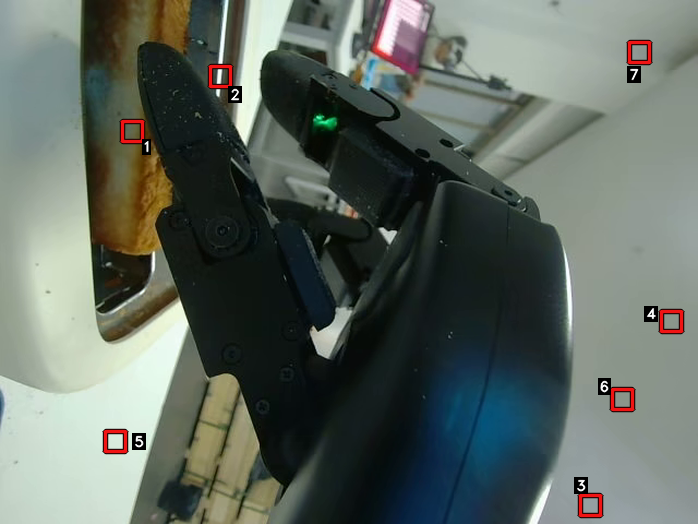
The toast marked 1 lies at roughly four inches from the camera.
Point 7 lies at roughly ninety-three inches from the camera.
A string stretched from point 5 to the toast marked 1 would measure twenty inches.
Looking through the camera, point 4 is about seventy-six inches away.
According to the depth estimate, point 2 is six inches from the camera.
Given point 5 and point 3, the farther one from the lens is point 3.
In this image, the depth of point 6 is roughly eighty inches.
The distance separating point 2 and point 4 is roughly one hundred ten inches.
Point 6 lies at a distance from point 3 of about twenty-seven inches.
